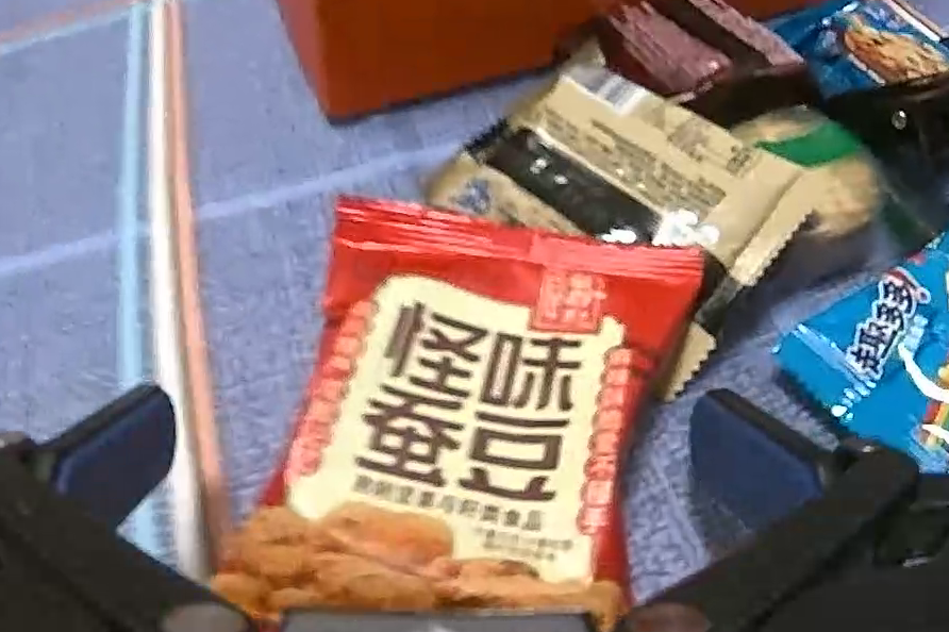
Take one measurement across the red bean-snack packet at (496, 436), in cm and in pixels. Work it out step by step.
Actual span ≈ 6.3 cm
Edges: (307, 390), (619, 467)
Span in pixels = sqrt((619 - 307)^2 + (467 - 390)^2) = 321 px
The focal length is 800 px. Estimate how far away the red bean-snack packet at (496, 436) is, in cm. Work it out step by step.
Distance from the camera = focal length * actual span / span in pixels = 800 * 6.3 / 321 = 15.7 cm
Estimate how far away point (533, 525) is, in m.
0.13
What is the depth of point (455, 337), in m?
0.16
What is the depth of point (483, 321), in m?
0.17
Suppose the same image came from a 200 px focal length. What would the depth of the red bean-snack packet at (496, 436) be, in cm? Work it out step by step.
Distance from the camera = focal length * actual span / span in pixels = 200 * 6.3 / 321 = 3.9 cm
